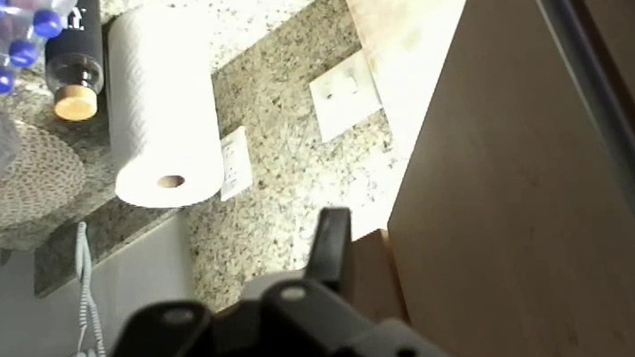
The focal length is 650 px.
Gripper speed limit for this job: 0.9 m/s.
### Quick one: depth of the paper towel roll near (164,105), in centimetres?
101.8 cm.

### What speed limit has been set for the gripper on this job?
The gripper speed limit is 0.9 m/s.

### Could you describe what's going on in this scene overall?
The view is tilted and shows a speckled granite counter and backsplash with a white roll of paper, a dark bottle and some clear plastic bottles with blue caps. A white coiled cord hangs at the lower left, and a large brownish panel fills the right side. Part of a black gripper shows at the bottom.

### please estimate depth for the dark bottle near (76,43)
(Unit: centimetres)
95.0 cm.

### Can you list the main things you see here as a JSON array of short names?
["paper towel roll", "dark bottle", "clear plastic bottles with blue caps", "round woven mat", "white coiled cord", "wall plate", "granite counter", "black gripper"]

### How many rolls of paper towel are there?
Just one

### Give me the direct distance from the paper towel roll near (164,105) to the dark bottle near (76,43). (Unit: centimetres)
14.4 cm.

